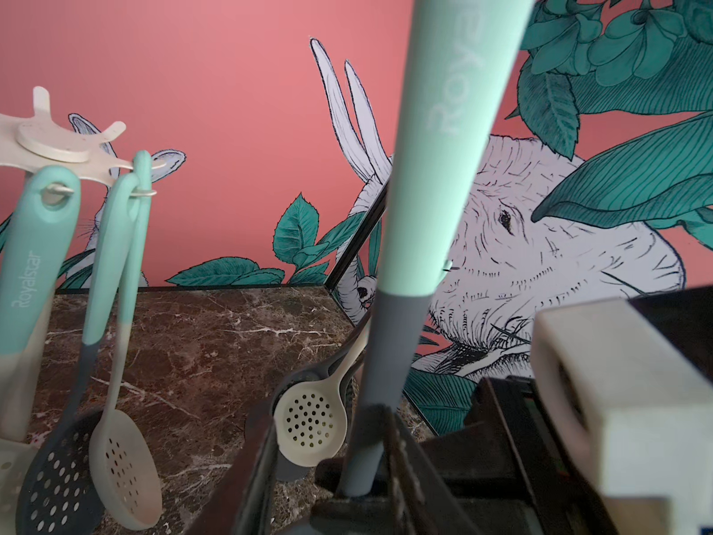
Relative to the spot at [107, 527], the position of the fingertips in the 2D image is higher.
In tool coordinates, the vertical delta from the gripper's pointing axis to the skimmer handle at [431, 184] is 74 mm up.
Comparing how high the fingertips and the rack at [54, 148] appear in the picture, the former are lower.
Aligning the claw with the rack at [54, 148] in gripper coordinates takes 119 mm left and 70 mm up.
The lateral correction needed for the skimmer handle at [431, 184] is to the right.
